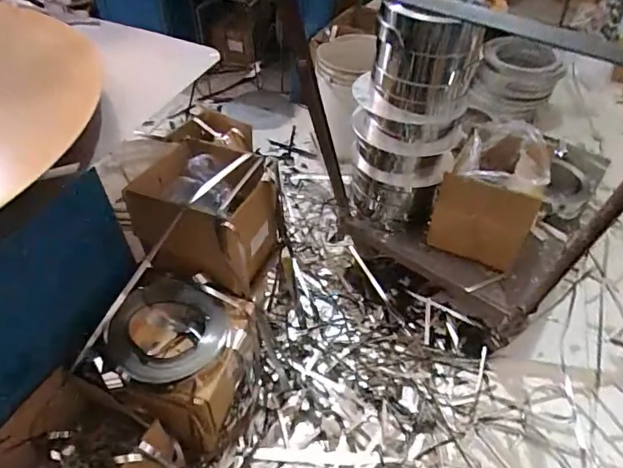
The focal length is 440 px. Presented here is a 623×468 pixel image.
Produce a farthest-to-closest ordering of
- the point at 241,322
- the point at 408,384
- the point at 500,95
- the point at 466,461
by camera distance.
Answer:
the point at 500,95 > the point at 408,384 > the point at 466,461 > the point at 241,322

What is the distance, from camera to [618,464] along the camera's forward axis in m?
1.08

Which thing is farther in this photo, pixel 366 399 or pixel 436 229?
pixel 436 229

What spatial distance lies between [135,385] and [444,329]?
0.86m

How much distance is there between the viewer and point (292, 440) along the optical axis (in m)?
1.07

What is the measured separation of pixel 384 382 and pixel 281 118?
4.188 feet

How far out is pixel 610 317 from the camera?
1.35m

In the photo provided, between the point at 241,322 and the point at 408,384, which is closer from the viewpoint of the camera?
the point at 241,322

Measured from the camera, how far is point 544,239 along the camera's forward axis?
4.402ft

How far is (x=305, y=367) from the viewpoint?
3.897 ft

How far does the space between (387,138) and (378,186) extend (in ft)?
0.55

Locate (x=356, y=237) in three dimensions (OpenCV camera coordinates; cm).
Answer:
(14.4, 1.2, 142.0)

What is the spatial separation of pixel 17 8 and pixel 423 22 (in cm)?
84.0

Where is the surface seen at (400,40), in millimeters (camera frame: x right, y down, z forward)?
(201, -437, 999)

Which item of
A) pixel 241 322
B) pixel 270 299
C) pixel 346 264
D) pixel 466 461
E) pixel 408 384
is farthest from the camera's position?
pixel 346 264

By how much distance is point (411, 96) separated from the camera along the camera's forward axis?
1.08 metres

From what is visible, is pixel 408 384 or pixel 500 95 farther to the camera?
pixel 500 95

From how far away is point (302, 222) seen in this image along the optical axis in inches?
61.62

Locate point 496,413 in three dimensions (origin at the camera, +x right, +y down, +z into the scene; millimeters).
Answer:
(480, 465, 1144)

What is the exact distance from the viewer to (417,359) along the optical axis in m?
1.22

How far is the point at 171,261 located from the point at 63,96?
0.46 meters

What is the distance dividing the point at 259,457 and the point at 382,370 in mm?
387

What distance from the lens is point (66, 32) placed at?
86.2 cm
